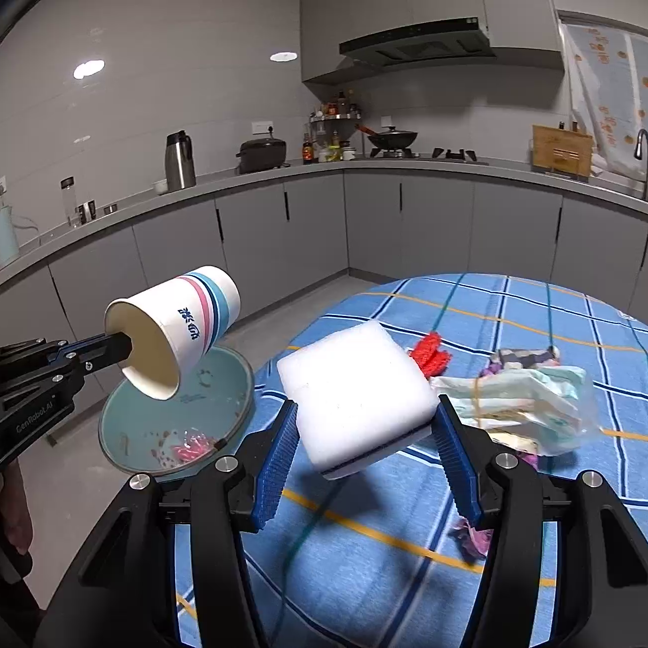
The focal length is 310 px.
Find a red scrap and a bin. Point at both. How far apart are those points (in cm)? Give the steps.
Red scrap: at (431, 354), depth ≈ 30.1 cm
Bin: at (177, 414), depth ≈ 41.1 cm
Difference in the image plane ≈ 38.0 cm
Depth difference = 41.1 - 30.1 = 11.0 cm
Straight-line distance = sqrt(difference in the image plane^2 + depth difference^2) = sqrt(38.0^2 + 11.0^2) = 39.6 cm
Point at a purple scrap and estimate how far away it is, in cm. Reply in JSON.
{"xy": [471, 539], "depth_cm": 14.5}
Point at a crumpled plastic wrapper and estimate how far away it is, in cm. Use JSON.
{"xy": [521, 399], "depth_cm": 20.1}
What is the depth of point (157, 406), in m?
0.380
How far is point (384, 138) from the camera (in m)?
1.596
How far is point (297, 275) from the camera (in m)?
1.721
